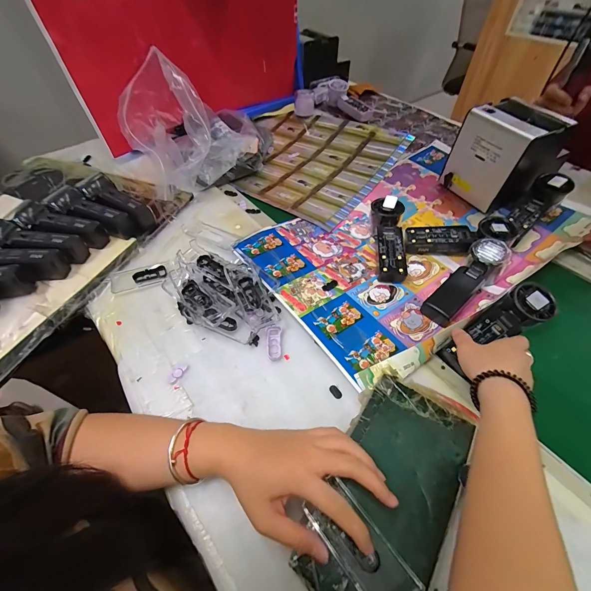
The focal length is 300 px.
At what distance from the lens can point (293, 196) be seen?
646 millimetres

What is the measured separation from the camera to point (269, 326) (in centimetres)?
42.0

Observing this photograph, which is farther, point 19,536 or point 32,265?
point 32,265

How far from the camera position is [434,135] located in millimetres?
797

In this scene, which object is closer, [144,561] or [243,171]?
[144,561]

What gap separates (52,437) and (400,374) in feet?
1.23

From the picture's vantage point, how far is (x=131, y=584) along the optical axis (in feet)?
0.71

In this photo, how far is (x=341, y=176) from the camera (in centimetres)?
69.6

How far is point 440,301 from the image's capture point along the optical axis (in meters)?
0.44

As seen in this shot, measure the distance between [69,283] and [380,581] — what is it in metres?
0.54

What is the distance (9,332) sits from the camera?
415mm

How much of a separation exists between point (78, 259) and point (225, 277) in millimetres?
254

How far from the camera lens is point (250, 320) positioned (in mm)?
425

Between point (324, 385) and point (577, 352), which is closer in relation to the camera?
point (324, 385)

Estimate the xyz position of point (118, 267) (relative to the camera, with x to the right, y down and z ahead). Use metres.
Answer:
(-0.286, -0.046, 0.486)

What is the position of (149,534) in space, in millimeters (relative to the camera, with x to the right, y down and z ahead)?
(-132, 216, 271)

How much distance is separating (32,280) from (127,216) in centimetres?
16.9

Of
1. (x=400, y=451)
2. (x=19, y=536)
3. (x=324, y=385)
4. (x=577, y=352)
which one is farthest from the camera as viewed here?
(x=577, y=352)

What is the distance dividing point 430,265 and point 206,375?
1.319 feet

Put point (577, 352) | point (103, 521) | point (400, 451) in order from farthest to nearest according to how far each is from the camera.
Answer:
1. point (577, 352)
2. point (400, 451)
3. point (103, 521)

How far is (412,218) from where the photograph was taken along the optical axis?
59.8 cm

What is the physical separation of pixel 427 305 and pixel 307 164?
475 mm

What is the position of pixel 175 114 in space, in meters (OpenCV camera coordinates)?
(-0.271, -0.410, 0.680)
